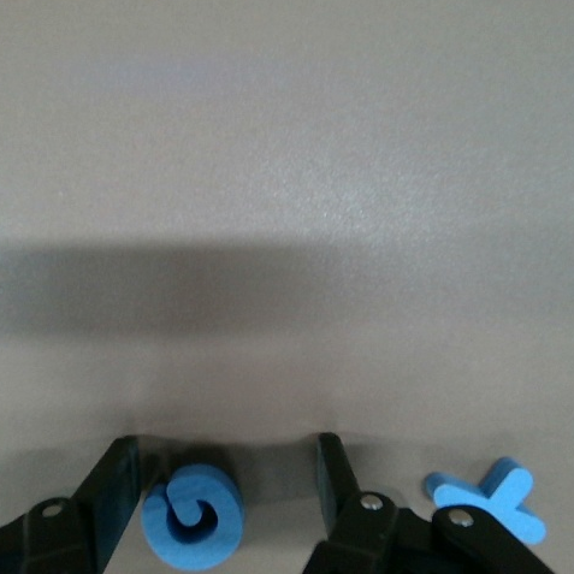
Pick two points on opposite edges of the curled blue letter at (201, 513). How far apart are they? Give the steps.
Physical size ≈ 3.3 cm
Endpoints: (155, 552), (236, 485)
Apparent size = √((236 − 155)² + (552 − 485)²) = 105 px
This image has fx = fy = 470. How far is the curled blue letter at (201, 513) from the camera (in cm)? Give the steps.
Depth = focal length × physical size ÷ apparent size = 470 × 3.3 ÷ 105 = 14.8 cm
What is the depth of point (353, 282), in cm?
14.5
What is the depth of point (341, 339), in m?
0.147
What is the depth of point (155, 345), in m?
0.147
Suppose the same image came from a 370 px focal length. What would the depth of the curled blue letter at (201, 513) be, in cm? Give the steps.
Depth = focal length × physical size ÷ apparent size = 370 × 3.3 ÷ 105 = 11.6 cm
